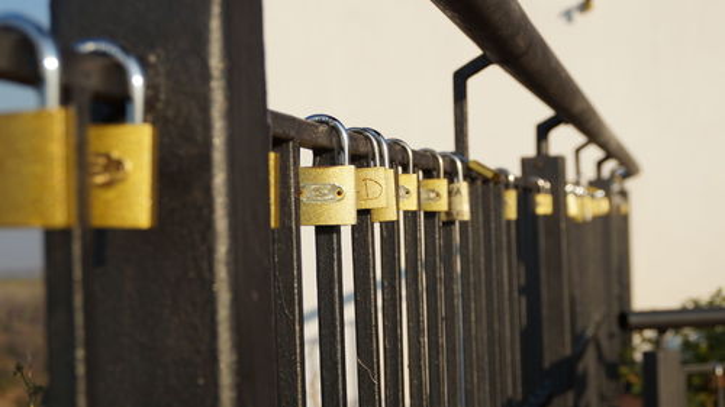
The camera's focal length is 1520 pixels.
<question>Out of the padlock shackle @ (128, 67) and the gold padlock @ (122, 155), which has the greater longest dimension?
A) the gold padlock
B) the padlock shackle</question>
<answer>A)</answer>
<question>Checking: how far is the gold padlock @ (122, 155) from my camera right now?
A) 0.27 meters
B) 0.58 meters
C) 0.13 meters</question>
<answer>B)</answer>
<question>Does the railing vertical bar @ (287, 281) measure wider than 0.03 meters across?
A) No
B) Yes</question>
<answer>A)</answer>
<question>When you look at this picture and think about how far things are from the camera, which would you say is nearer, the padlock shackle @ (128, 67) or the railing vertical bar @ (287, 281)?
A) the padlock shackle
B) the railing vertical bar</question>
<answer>A)</answer>
